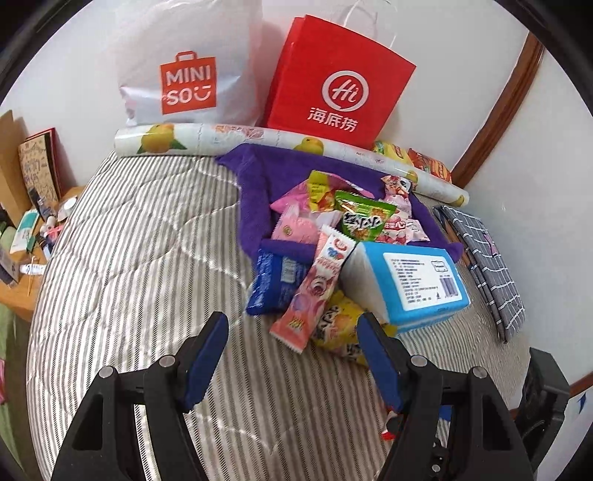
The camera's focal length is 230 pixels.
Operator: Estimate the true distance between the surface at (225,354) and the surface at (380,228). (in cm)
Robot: 21.5 cm
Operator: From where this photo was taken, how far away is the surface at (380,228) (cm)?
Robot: 25.6 cm
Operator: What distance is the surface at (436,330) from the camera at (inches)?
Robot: 9.9 in
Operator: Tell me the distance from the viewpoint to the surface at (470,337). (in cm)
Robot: 26.1 cm
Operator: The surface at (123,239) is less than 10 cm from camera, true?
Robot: no
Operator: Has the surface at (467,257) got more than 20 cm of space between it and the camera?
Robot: yes
